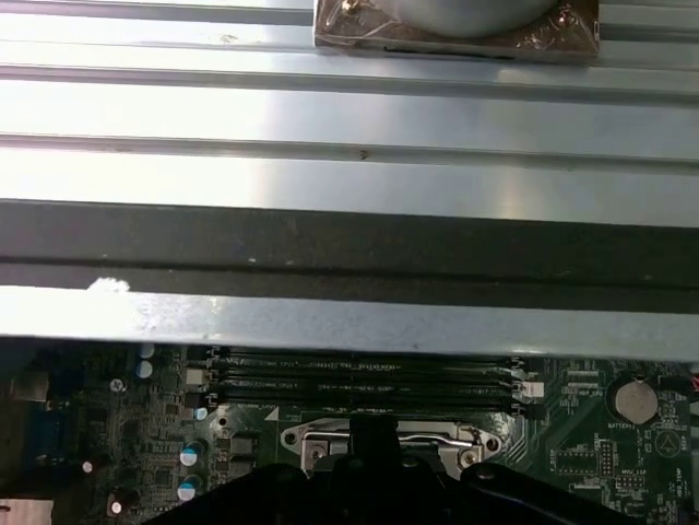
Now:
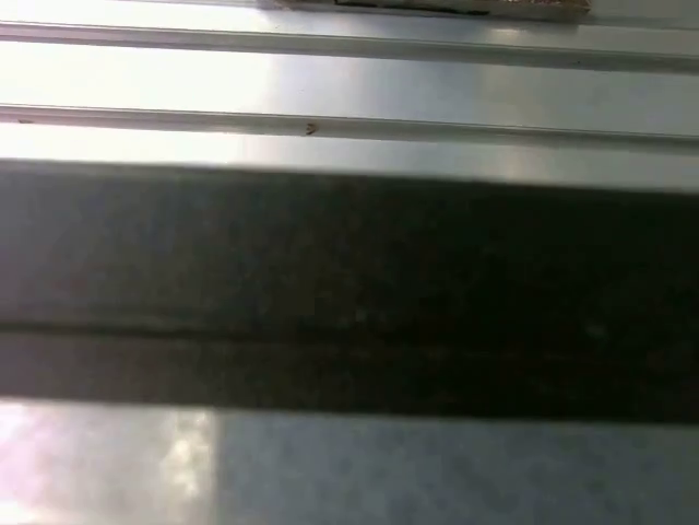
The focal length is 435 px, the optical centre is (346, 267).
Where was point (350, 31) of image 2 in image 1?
[396, 73]
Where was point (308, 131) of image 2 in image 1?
[362, 157]
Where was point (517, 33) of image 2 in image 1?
[536, 74]
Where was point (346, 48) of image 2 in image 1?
[394, 87]
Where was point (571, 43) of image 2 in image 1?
[581, 82]
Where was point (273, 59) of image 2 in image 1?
[336, 97]
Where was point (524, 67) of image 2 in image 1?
[542, 102]
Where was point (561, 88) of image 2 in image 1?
[573, 119]
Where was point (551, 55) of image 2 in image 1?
[564, 92]
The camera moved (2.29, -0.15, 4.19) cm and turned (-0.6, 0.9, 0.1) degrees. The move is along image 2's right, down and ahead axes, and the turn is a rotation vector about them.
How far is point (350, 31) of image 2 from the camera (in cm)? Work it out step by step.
Same point in image 1: (396, 73)
Lens distortion: small
Without the rotation = (396, 73) rotated by (0.6, -0.9, -0.1) degrees = (389, 68)
Parallax in x = 389 - 350 = 39 px
Pixels from centre = 389 - 346 = 43 px
Depth = (focal length * move right - pixels from centre * move ahead) / parallax = (435 * 2.29 - 43 * 4.19) / 39 = (996.15 - 180.17) / 39 = 815.98 / 39 = 20.9 cm
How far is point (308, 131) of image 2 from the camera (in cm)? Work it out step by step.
Same point in image 1: (362, 157)
Lens distortion: small
Without the rotation = (362, 157) rotated by (0.6, -0.9, -0.1) degrees = (355, 152)
Parallax in x = 355 - 308 = 47 px
Pixels from centre = 355 - 346 = 9 px
Depth = (focal length * move right - pixels from centre * move ahead) / parallax = (435 * 2.29 - 9 * 4.19) / 47 = (996.15 - 37.71) / 47 = 958.44 / 47 = 20.4 cm
